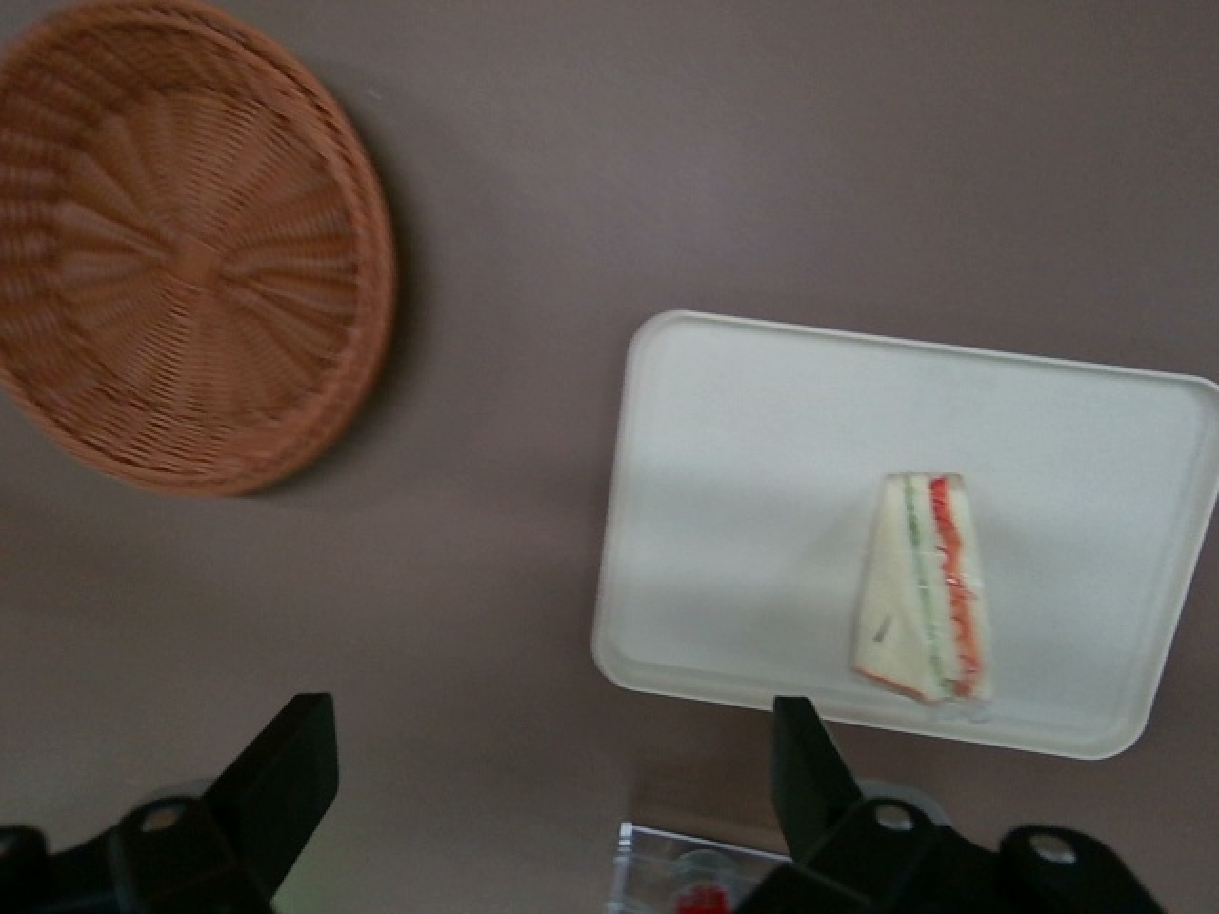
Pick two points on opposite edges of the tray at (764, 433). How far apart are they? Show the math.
Physical size ≈ 26.7 cm
Opposite edges: (884, 726), (933, 345)
Size in pixels = sqrt((933 - 884)^2 + (726 - 345)^2) = 384 px
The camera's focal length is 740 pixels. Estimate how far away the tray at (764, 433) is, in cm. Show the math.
Depth = focal length * physical size / size in pixels = 740 * 26.7 / 384 = 51.5 cm
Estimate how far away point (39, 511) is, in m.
0.553
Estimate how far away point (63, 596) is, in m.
0.566
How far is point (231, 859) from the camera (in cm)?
9.0
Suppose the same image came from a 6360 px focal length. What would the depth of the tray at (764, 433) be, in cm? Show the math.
Depth = focal length * physical size / size in pixels = 6360 * 26.7 / 384 = 442.2 cm
